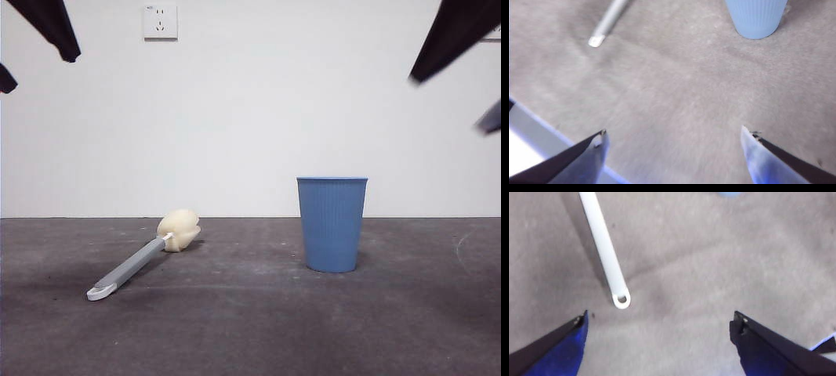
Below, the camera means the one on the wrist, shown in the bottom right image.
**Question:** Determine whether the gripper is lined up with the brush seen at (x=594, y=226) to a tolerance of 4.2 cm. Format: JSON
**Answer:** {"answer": false}

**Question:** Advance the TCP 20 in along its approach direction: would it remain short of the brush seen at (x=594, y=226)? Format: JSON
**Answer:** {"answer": false}

